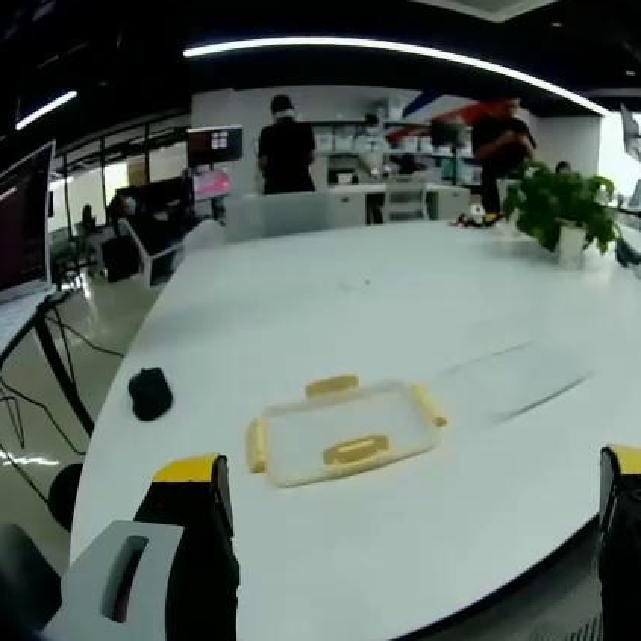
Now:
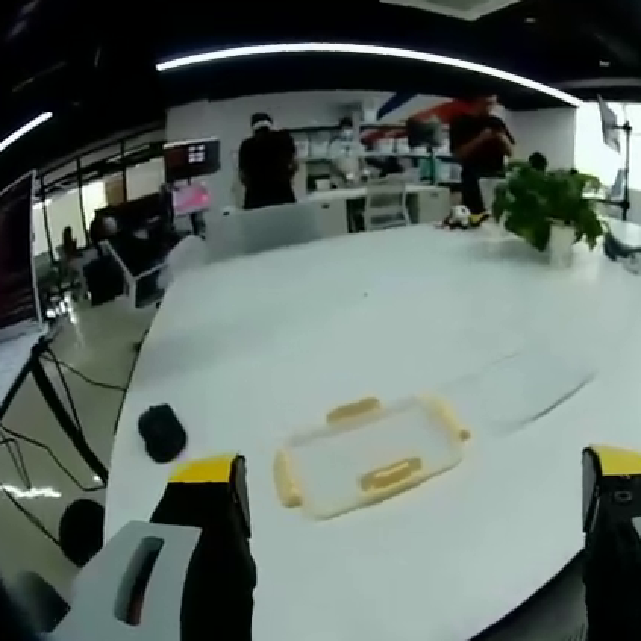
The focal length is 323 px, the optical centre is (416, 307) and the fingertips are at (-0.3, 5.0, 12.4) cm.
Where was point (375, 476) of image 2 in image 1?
[338, 450]
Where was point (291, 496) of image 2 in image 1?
[258, 462]
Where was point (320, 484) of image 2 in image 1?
[287, 453]
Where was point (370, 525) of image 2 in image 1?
[337, 498]
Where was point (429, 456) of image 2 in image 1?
[399, 438]
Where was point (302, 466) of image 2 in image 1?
[271, 435]
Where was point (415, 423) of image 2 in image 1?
[393, 406]
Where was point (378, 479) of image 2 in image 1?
[341, 453]
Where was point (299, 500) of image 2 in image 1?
[264, 467]
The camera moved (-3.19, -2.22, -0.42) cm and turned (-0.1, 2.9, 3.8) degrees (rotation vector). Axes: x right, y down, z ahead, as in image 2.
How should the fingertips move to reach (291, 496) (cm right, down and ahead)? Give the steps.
In image 1: (258, 462)
Lens distortion: too large to triangulate
Depth: about 25.2 cm
Right of the camera: about -11.8 cm
Down from the camera: about 17.9 cm
From the fingertips = (right, down, depth) - fingertips = (-11.8, 17.9, 25.2) - (-0.3, 5.0, 12.4) = (-11.5, 12.9, 12.8) cm
Between the fingers? no
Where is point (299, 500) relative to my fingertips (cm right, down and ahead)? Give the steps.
In image 1: (264, 467)
Lens distortion: significant, but it mostly cancels in the depth
With the camera's turn undone = (264, 467) rotated by (0.1, -2.9, -3.8) degrees = (255, 481)
Disparity in x = 255 - 299 = -44 px
Pixels from centre = 255 - 416 = -161 px
Depth = (focal length * move right - pixels from centre * move ahead) / disparity = (323 * (-3.19) - (-161) * (-0.42)) / (-44) = (-1030.37 - 67.62) / (-44) = -1097.99 / (-44) = 25.0 cm
Right of the camera: about -11.0 cm
Down from the camera: about 18.2 cm
From the fingertips = (right, down, depth) - fingertips = (-11.0, 18.2, 25.0) - (-0.3, 5.0, 12.4) = (-10.7, 13.2, 12.6) cm
Between the fingers? no
